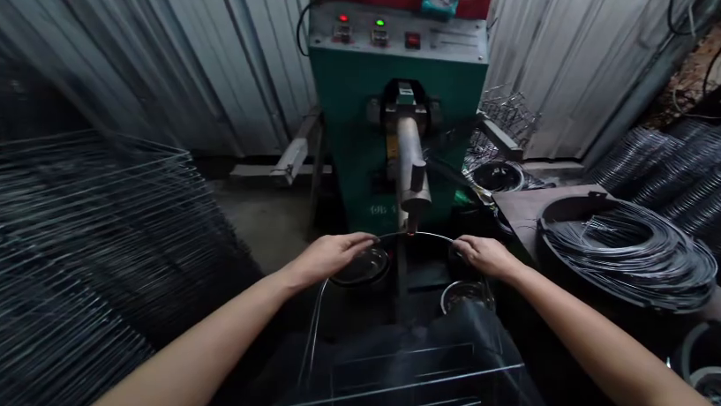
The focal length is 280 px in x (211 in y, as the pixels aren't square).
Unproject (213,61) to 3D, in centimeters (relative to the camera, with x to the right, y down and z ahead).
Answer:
(-50.1, -68.5, 118.6)

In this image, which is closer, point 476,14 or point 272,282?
point 272,282

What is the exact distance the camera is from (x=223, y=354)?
34.2 cm

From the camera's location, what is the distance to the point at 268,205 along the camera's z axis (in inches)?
62.46

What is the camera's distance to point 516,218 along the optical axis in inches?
28.52

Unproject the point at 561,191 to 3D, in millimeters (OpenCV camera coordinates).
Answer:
(674, -38, 807)

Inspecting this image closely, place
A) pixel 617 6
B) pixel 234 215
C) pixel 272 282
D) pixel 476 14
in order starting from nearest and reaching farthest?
pixel 272 282, pixel 476 14, pixel 617 6, pixel 234 215

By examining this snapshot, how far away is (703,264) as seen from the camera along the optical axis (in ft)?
1.374

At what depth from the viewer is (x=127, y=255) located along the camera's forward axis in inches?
25.01

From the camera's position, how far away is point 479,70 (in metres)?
0.518

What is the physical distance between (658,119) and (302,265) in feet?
7.453

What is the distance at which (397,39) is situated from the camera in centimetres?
51.2

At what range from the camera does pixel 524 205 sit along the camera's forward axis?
30.22 inches

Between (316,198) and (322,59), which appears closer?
(322,59)

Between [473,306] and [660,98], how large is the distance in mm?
2110

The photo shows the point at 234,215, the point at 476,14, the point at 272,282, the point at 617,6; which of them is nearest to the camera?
the point at 272,282

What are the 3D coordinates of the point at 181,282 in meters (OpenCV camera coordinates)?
(-0.320, 0.196, 0.746)

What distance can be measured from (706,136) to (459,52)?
4.773ft

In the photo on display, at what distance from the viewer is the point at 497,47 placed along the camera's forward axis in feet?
3.085

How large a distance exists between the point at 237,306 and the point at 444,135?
1.850 ft

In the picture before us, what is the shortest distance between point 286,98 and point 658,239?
57.51 inches

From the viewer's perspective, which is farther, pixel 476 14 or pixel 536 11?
pixel 536 11

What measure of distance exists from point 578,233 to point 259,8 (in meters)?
1.346
